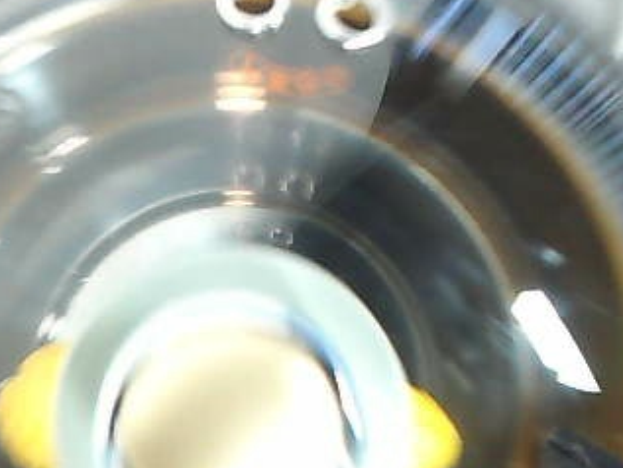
[request] Work out how far the corn at (24, 411) is from the camera's viewpoint.
[reply] Depth: 25.3 cm.
[request] Which of these is closer to the viewer: point (372, 404) or point (12, 205)?
[reply] Point (372, 404) is closest.
[request] Say the depth of point (511, 193).
[reply] Approximately 25.5 cm.
[request] which is deeper the knob at (232, 445) or point (22, 223)
[reply] The more distant is point (22, 223).
[request] Checking: how far is point (73, 376) from my camera right now?
[reply] Approximately 16.8 cm.
